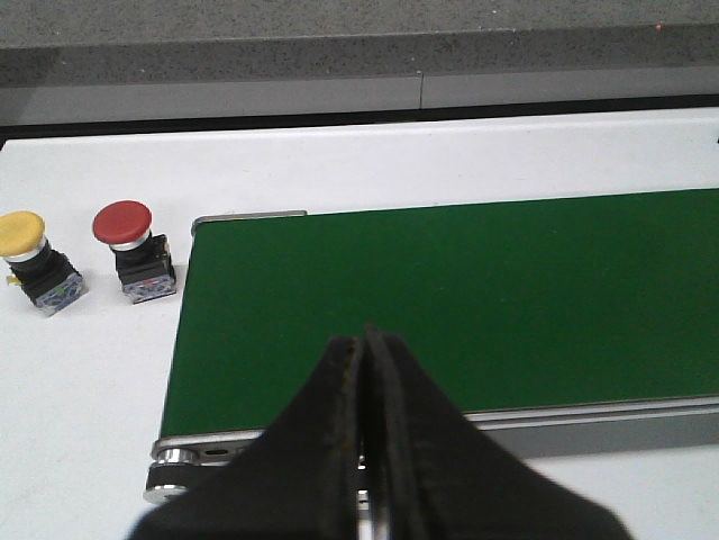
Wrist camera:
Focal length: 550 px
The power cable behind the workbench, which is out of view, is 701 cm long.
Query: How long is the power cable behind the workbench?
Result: The power cable is 701 cm long.
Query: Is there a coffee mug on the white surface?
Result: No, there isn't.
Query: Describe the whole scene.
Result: A flat green belt in a metal frame lies across a white surface, running off the right side of the photo. To its left are two push buttons with black bodies, one with a yellow cap and one with a red cap. A dark, blurry gripper reaches in from the bottom, and a speckled grey floor shows at the top.
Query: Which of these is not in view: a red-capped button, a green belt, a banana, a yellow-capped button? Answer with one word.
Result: Banana
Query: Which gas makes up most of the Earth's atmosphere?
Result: Nitrogen makes up most of the Earth's atmosphere.
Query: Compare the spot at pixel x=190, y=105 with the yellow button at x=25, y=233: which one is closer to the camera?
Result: Comparing how far the spot at pixel x=190, y=105 and the yellow button at x=25, y=233 are from the camera, the nearer is the yellow button at x=25, y=233.
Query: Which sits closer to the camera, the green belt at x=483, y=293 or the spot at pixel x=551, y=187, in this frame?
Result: In the depth comparison of the green belt at x=483, y=293 and the spot at pixel x=551, y=187, the closer one is the green belt at x=483, y=293.
